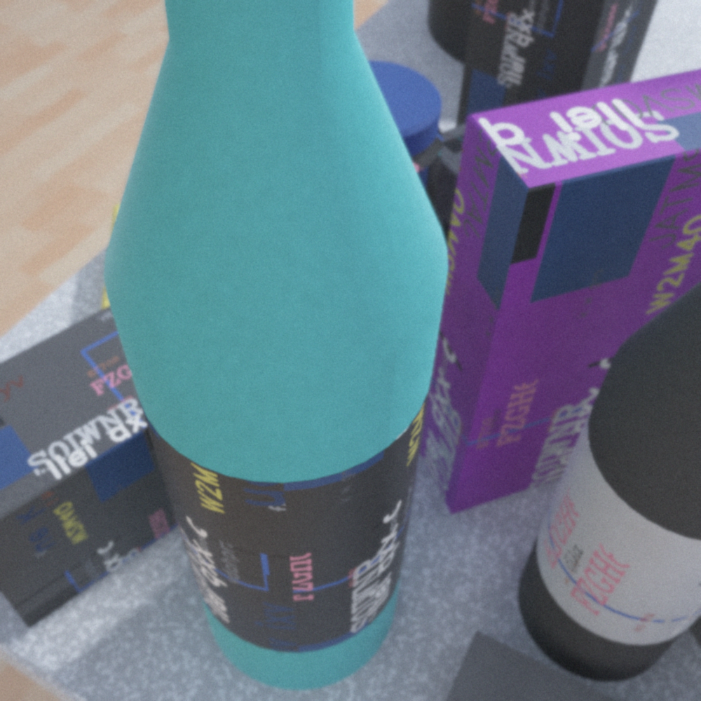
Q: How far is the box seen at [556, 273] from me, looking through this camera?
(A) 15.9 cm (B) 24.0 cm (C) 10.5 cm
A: (B)
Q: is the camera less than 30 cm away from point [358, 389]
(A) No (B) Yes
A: (B)
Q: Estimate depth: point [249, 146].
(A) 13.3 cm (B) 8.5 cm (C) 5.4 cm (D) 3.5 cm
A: (A)
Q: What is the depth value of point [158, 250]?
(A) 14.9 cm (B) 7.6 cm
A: (A)
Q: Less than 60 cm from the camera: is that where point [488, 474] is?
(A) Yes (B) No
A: (A)
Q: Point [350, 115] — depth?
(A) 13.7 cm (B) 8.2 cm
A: (A)
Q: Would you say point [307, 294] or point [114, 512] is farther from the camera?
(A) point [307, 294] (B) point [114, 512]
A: (B)
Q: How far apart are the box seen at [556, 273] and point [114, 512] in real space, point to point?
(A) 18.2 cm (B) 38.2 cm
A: (A)
